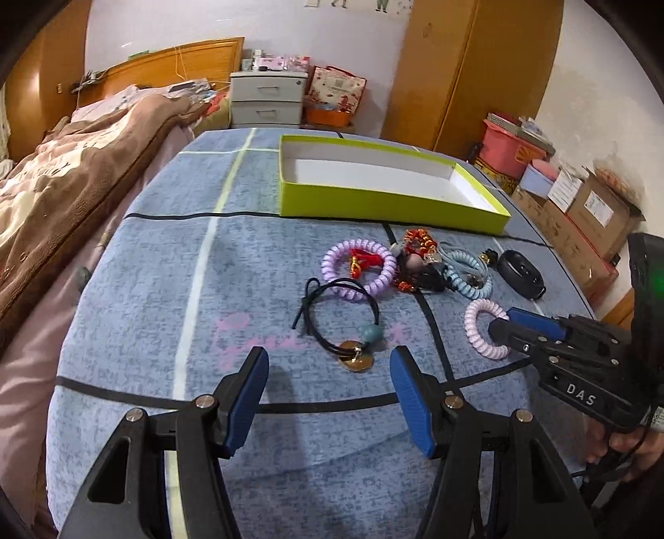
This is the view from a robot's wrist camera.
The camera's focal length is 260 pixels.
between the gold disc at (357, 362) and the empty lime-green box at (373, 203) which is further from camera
The empty lime-green box is farther.
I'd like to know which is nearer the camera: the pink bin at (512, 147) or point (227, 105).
The pink bin at (512, 147), by the look of it.
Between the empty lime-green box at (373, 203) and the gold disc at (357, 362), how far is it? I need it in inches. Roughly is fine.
That's roughly 6 inches.
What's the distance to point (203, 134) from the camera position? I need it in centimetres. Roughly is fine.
The camera is 35 centimetres from point (203, 134).
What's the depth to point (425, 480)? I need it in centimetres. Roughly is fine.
It's 10 centimetres away.
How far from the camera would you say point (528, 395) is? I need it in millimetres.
Roughly 133 millimetres from the viewpoint.
